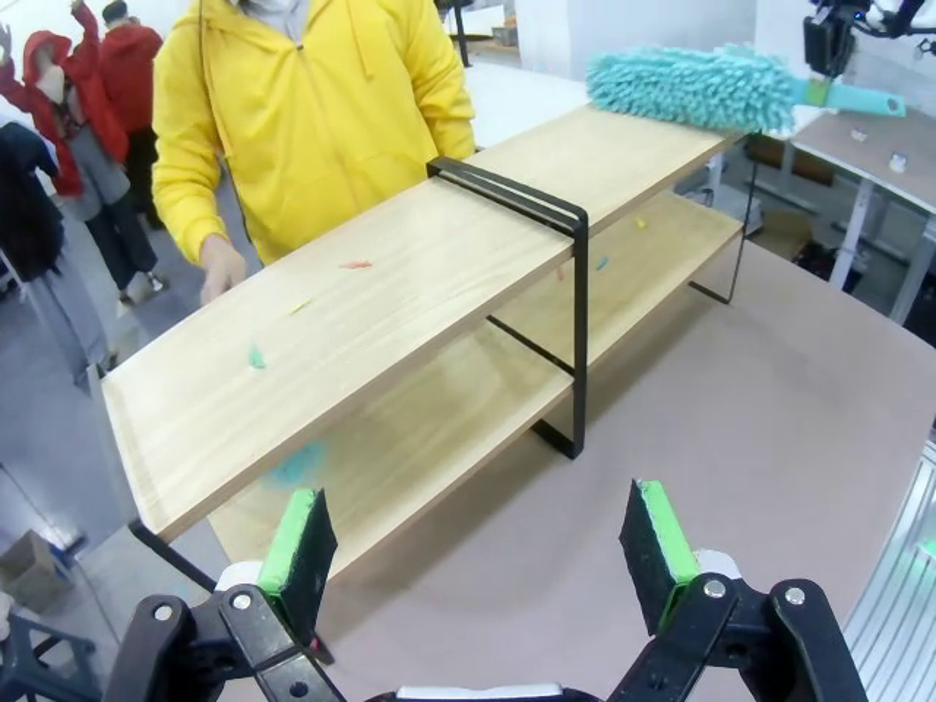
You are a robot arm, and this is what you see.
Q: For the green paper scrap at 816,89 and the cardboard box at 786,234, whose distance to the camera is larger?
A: cardboard box
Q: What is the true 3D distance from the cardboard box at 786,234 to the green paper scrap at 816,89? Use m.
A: 1.750
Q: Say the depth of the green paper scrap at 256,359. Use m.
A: 0.396
